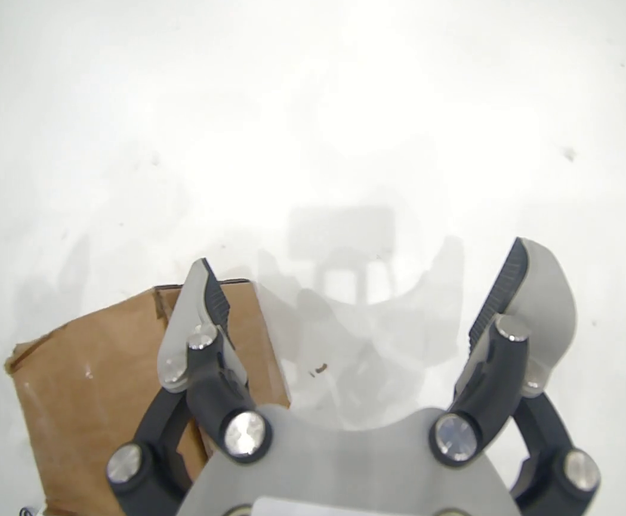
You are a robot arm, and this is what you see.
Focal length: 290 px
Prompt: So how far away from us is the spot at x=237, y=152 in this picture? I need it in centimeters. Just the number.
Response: 19.6

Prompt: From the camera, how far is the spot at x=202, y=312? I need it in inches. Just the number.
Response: 3.8

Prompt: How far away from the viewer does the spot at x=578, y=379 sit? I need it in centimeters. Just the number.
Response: 14.9

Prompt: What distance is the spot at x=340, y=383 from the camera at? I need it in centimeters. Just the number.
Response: 17.5

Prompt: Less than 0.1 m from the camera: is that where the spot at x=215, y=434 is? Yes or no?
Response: Yes.

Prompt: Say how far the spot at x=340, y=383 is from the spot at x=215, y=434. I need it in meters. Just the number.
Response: 0.125

